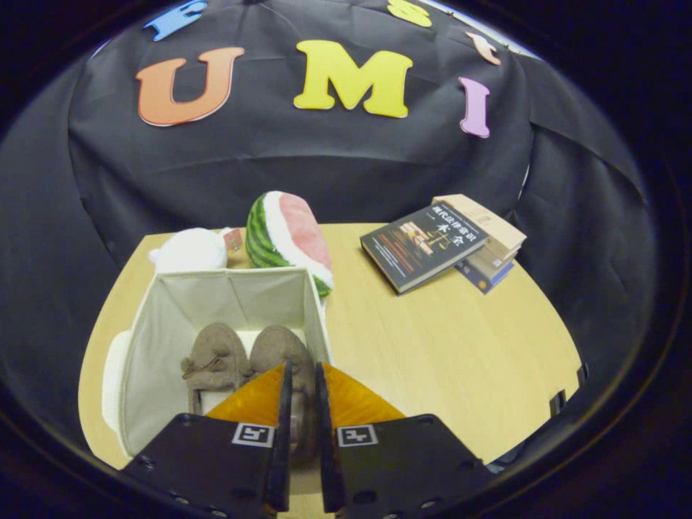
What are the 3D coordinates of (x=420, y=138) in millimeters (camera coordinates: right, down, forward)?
(265, -461, 645)

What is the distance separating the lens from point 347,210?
75.4cm

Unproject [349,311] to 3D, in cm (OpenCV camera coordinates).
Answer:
(0.8, 11.0, 42.5)

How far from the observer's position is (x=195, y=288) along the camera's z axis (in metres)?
0.24

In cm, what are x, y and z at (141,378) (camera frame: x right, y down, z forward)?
(-18.5, 13.0, 12.0)

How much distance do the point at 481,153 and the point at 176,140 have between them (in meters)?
1.08

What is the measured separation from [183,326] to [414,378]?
1.196 feet

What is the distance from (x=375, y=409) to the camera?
0.269 feet

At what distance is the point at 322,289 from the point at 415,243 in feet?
0.84

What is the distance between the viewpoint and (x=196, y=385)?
206 millimetres

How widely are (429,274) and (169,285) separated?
1.508 ft

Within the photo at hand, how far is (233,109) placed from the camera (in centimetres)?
44.3

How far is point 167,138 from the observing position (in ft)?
1.37

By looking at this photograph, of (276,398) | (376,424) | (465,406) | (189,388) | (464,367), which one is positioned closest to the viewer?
(376,424)

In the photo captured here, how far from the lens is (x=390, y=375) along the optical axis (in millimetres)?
319

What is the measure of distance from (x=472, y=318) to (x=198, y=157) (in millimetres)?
838

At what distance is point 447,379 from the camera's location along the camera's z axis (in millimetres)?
312

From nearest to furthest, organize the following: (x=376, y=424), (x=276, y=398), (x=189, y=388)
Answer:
(x=376, y=424) → (x=276, y=398) → (x=189, y=388)

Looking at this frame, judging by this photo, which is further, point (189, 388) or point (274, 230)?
point (274, 230)

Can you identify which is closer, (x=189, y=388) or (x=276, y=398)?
(x=276, y=398)

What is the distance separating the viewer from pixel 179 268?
31.9 cm

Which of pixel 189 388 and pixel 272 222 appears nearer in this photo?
pixel 189 388

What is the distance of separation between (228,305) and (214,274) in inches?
2.59
